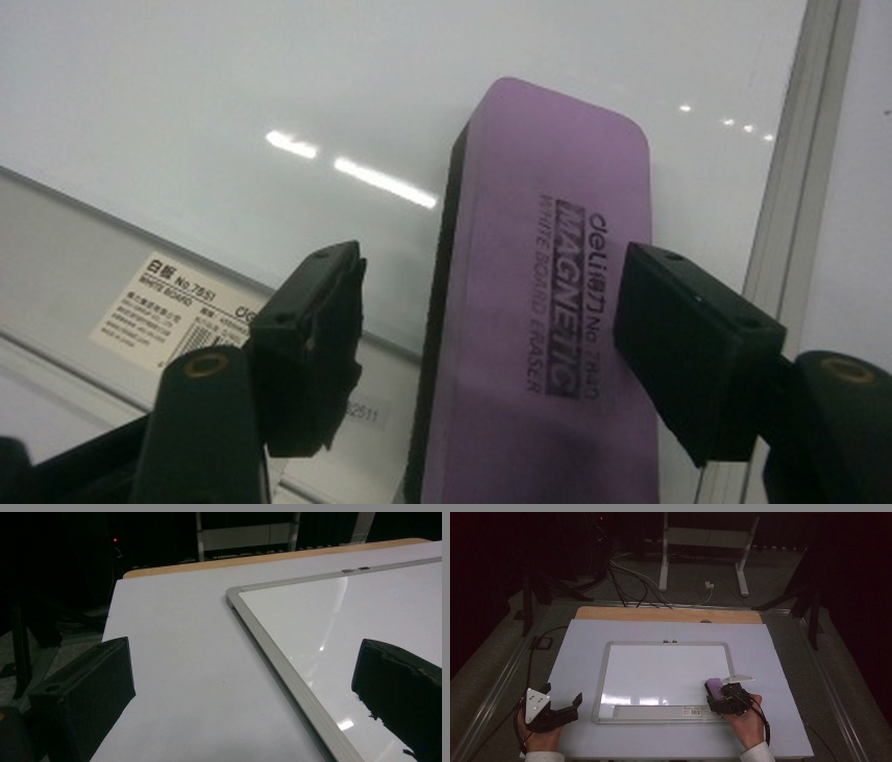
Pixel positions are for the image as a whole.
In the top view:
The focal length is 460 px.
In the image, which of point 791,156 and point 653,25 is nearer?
point 791,156

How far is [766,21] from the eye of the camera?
178 mm

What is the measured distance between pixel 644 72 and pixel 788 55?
55 mm

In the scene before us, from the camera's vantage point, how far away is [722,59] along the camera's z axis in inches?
6.79

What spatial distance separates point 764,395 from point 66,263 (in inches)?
7.32

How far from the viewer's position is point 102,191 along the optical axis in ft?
0.531

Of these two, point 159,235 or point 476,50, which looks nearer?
point 159,235

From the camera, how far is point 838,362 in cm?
6.0

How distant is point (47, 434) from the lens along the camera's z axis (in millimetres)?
137

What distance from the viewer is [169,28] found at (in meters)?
0.186

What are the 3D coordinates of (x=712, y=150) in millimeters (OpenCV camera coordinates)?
(94, -36, 159)

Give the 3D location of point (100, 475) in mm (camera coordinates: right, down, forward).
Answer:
(-43, 28, 57)

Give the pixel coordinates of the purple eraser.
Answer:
(547, 306)

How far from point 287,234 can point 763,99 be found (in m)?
0.177

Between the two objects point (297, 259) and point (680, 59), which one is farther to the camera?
point (680, 59)

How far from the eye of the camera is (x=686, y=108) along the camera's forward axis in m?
0.166

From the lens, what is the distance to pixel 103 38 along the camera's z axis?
0.608ft

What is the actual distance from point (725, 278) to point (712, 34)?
0.099 metres

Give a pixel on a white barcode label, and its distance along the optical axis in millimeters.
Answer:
(172, 301), 138 millimeters
